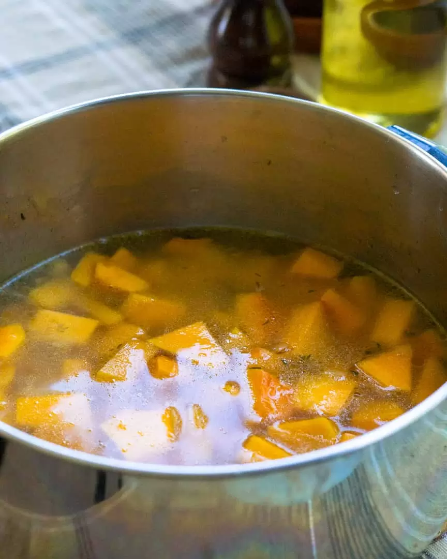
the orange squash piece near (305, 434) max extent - 3 centimeters
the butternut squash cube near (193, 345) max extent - 4 centimeters
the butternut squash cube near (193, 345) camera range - 49 centimeters
